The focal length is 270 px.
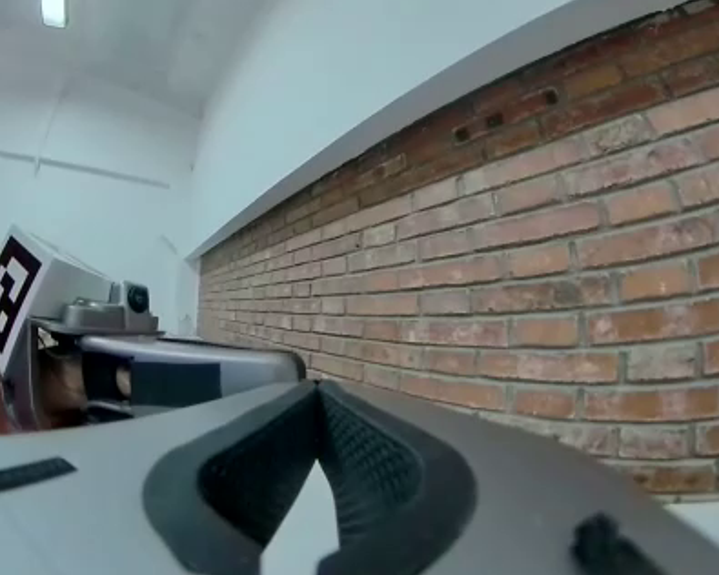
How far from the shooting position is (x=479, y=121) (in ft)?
1.697

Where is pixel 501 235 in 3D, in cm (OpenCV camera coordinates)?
(27.1, -9.2, 49.9)

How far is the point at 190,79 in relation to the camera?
1921 mm

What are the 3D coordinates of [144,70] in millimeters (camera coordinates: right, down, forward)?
(-2044, -2088, 1674)

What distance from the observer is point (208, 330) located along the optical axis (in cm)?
186.2

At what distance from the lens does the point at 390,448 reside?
76mm

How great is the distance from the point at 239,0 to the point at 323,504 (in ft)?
8.931

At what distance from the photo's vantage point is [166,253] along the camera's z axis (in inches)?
83.31

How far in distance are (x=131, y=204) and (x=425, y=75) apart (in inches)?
103.85

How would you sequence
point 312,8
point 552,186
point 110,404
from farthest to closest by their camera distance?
point 312,8 > point 552,186 > point 110,404

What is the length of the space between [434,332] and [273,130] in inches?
35.87

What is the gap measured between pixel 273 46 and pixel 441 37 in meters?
1.126

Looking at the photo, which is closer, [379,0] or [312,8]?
[379,0]

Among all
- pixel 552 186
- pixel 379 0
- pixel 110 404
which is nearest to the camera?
pixel 110 404

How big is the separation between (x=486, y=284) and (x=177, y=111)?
3244mm

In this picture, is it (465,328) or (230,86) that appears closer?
(465,328)

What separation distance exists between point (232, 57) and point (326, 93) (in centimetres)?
208.5

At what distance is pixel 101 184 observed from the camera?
1.693 meters

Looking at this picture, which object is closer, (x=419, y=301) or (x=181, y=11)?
(x=419, y=301)

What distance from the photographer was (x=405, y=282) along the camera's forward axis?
2.162 ft

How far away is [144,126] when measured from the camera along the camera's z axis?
6.313 ft

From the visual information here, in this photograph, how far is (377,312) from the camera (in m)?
0.715

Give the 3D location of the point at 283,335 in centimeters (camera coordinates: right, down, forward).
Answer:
(-29.4, 19.3, 105.0)
